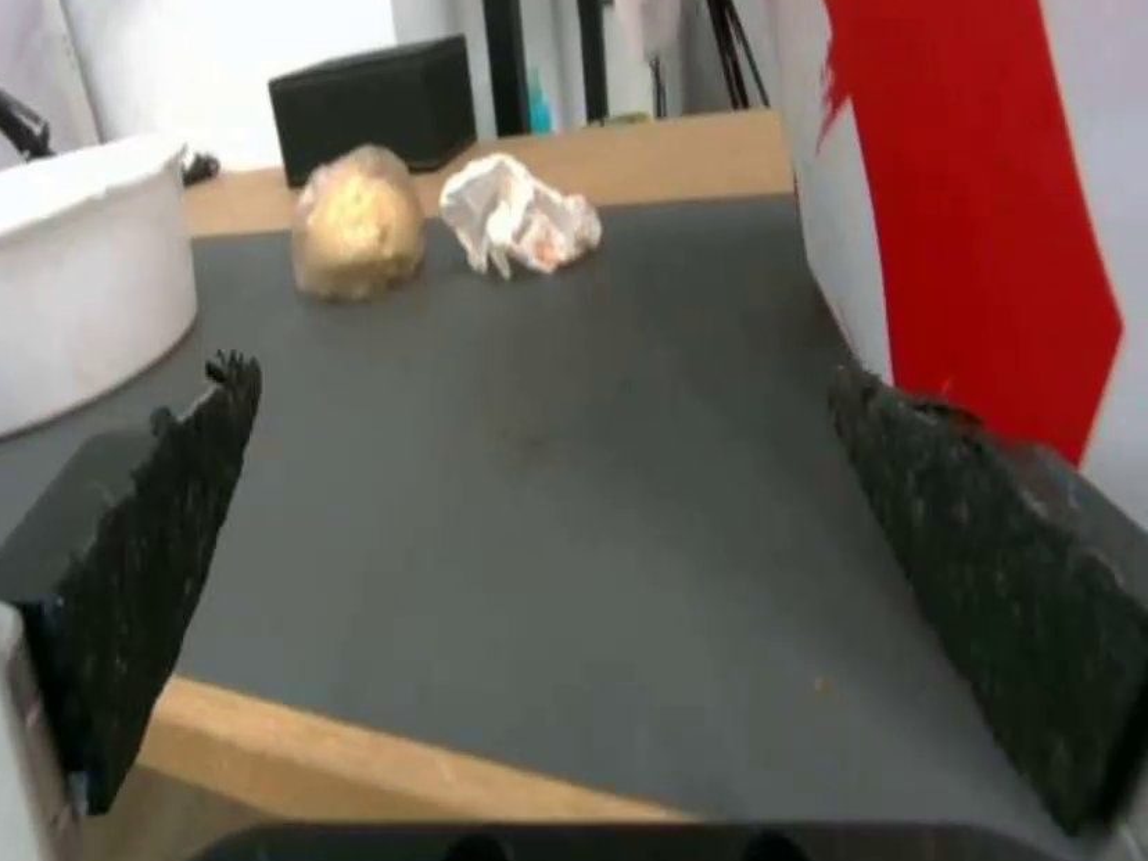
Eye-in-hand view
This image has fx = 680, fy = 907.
Input: Find the true width of the white tissue wad at (503, 214).
A. 66mm
B. 123mm
Output: A
